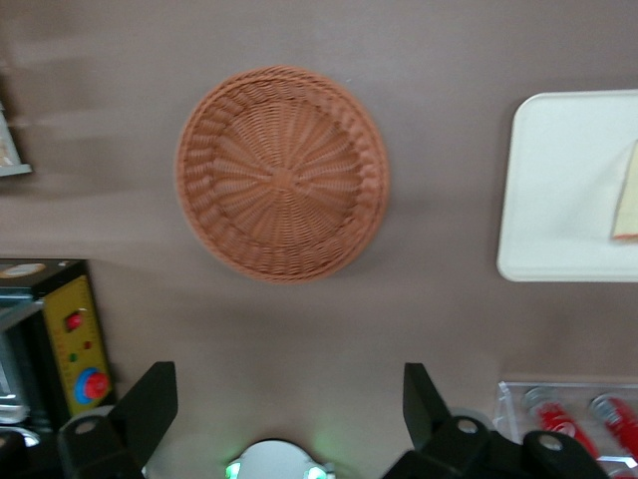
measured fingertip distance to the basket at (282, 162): 16.9 inches
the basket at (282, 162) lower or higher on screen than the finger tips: higher
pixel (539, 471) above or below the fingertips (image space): below
